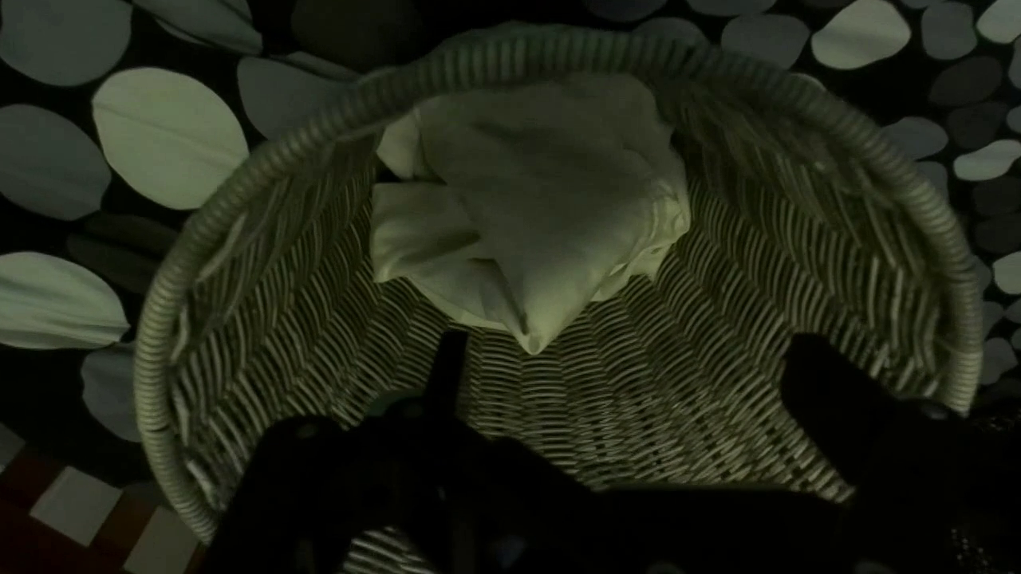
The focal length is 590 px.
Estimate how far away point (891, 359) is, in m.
0.21
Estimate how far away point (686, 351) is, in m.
0.35
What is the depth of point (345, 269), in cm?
33.1
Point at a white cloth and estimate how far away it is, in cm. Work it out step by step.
Position in the image: (551, 182)
Opposite edges: (371, 242), (687, 193)
Span in pixels = sqrt((687 - 371)^2 + (242 - 193)^2) = 320 px
Real span ≈ 19.0 cm
Distance = focal length * real span / span in pixels = 590 * 19.0 / 320 = 35.0 cm
